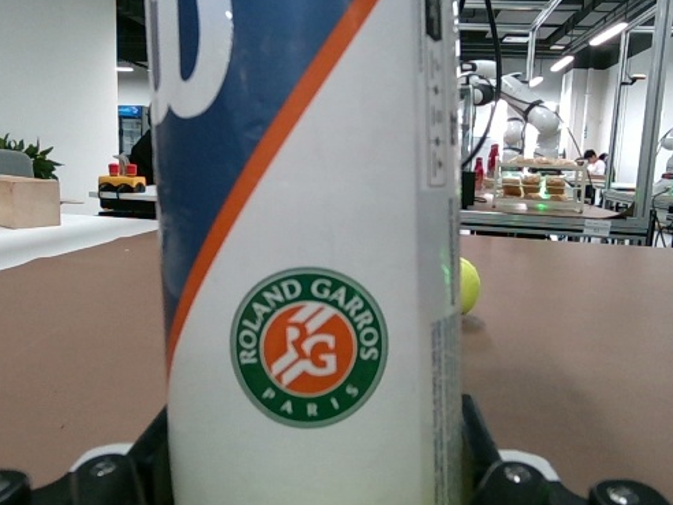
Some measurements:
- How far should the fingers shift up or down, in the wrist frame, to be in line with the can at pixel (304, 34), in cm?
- Up 10.2 cm.
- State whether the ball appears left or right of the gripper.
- Right.
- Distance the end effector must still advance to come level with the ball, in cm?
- 36.2 cm.
